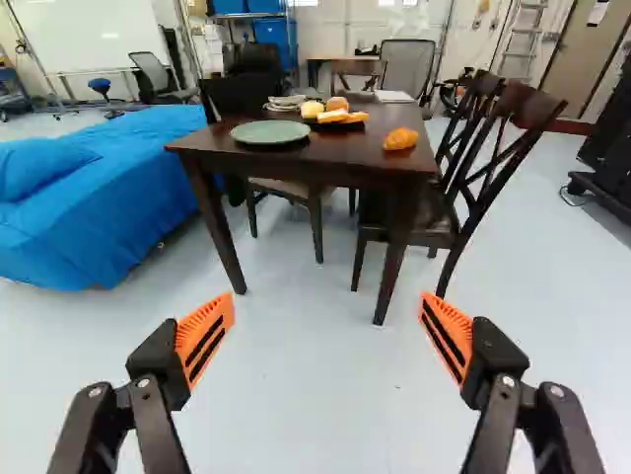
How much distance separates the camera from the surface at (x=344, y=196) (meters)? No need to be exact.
1.97 meters

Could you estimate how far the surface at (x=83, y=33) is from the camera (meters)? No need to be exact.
3.28 meters

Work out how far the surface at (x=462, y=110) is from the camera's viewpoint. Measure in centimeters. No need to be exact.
127 centimeters

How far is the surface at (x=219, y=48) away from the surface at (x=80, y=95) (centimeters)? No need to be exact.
281 centimeters

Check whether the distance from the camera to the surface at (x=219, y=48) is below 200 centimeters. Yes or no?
No

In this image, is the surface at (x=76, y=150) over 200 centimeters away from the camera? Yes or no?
No

